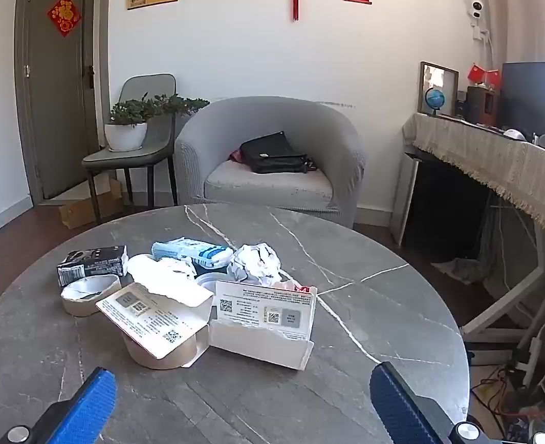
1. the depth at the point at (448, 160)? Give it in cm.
roughly 115.8 centimeters
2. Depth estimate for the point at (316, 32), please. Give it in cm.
roughly 143.9 centimeters
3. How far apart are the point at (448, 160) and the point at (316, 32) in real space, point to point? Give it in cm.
roughly 92.1 centimeters
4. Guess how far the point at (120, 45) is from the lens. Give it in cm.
roughly 151.1 centimeters
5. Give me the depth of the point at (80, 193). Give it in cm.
roughly 218.1 centimeters
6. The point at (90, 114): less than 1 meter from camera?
no
